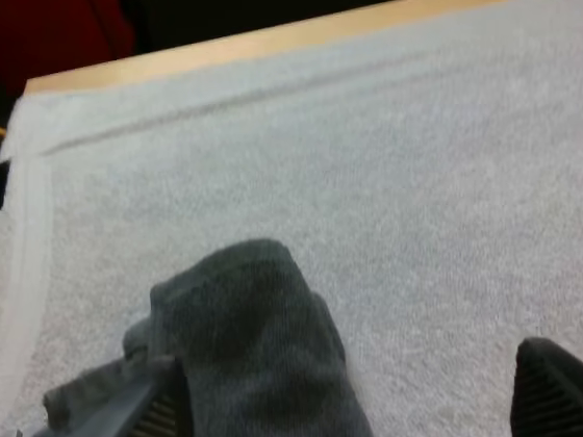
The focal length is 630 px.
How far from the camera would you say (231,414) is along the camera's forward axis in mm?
313

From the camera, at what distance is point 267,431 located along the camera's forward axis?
0.30 metres

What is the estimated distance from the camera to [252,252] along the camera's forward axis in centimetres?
35.0

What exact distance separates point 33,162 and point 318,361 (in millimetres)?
380

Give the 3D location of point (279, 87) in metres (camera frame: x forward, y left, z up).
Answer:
(0.601, 0.011, 0.122)

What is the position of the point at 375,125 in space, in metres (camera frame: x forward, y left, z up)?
(0.533, -0.070, 0.078)

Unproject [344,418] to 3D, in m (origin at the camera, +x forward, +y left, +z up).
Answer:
(0.301, -0.025, -0.096)

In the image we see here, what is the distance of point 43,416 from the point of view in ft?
1.24

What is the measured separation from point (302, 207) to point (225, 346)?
0.17 meters

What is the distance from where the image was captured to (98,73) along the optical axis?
68.6cm

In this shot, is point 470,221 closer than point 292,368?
No

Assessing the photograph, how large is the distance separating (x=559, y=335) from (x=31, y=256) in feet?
1.24

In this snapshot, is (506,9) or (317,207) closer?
(317,207)

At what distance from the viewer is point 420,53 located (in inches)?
23.65

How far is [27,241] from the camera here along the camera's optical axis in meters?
0.51

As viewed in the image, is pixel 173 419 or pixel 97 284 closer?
pixel 173 419

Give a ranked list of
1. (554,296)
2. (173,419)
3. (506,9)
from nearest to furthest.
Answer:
(173,419)
(554,296)
(506,9)

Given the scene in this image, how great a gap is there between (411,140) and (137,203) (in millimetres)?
225

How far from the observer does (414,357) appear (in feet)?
1.19

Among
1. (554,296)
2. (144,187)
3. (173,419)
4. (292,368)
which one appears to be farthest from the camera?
(144,187)

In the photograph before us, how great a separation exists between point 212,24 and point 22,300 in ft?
2.47

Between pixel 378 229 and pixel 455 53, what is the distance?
0.768 feet

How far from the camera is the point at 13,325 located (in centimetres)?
44.2
